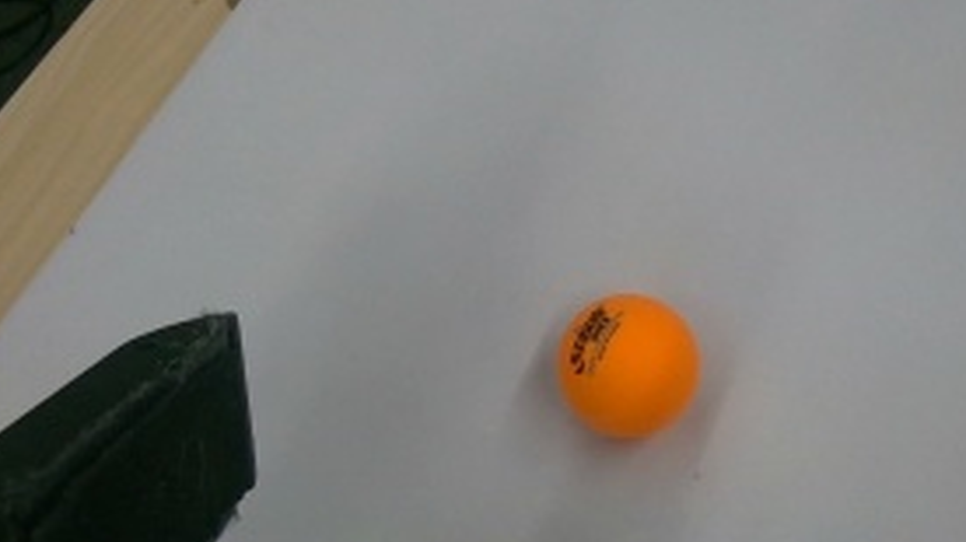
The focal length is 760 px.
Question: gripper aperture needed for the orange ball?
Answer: roughly 3.9 cm

